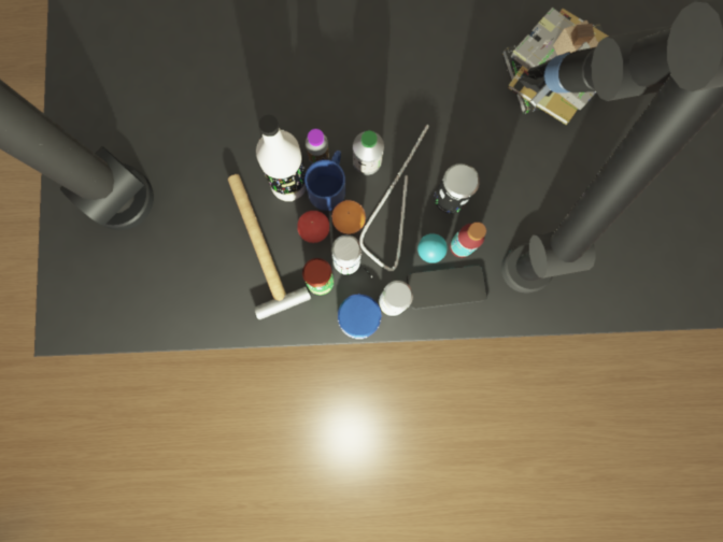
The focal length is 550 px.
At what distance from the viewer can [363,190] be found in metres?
1.145

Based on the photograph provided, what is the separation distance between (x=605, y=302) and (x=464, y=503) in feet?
3.262

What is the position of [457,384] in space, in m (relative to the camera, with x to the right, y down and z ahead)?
(0.322, 0.382, 1.872)

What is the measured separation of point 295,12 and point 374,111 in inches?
11.31

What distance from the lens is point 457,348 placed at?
1.890 metres

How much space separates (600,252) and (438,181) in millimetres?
356

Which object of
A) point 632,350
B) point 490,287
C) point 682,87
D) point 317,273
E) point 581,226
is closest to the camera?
point 682,87

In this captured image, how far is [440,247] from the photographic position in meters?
1.076

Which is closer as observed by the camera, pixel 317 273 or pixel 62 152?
pixel 62 152

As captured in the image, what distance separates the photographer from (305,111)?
1168mm

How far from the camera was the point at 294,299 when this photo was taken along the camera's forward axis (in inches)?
42.61

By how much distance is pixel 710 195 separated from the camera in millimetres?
1161

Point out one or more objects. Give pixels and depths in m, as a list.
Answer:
- can (346, 254): 0.989 m
- bottle (468, 239): 1.013 m

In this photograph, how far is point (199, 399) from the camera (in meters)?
1.842

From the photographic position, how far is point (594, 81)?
2.332 feet

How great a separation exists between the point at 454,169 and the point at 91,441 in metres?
1.535

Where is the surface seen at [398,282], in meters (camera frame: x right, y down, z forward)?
(0.065, 0.020, 0.984)
